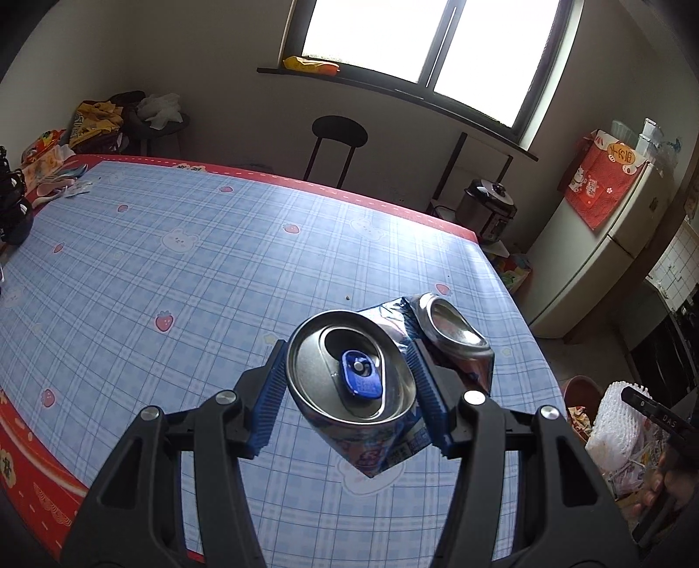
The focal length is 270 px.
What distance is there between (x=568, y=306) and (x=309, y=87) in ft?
6.153

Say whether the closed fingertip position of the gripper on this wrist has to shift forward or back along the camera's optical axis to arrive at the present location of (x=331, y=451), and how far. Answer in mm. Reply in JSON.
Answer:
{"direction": "forward", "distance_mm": 93}

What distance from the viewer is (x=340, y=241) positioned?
1.468ft

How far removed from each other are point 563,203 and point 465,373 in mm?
1772

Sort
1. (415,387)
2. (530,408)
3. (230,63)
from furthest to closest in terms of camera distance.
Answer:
(230,63), (530,408), (415,387)

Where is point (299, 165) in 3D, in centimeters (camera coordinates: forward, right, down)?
(128.2, -25.9, -59.0)

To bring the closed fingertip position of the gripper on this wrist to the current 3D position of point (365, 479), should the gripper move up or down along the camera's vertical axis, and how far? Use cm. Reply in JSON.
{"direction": "down", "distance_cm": 15.7}

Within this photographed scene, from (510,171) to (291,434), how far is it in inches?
65.84

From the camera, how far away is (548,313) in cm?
131.2

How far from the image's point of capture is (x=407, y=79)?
1.088m

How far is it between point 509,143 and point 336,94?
3.200 ft

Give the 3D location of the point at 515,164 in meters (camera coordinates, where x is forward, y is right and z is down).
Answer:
(1.262, 0.974, -0.685)

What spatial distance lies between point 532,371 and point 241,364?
0.392m

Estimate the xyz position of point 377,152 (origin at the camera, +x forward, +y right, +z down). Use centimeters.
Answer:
(126.2, 13.9, -65.0)

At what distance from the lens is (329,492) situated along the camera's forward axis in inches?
7.57

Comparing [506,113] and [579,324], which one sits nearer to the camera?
[506,113]

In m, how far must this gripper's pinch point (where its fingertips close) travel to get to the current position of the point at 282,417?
0.161

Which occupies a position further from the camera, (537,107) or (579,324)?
(579,324)

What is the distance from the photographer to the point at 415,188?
1.424 metres

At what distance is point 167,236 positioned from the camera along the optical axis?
35.8 centimetres

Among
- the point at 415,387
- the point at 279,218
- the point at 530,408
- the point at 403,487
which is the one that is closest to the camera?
the point at 415,387

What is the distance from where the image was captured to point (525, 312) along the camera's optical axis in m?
1.510

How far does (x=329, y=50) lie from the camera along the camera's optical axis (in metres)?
0.957

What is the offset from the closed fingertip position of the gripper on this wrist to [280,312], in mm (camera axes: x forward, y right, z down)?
(193, -85, 4)

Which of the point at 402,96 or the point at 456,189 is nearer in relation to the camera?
the point at 402,96

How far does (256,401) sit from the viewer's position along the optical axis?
0.076 metres

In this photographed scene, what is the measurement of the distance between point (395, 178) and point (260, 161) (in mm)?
721
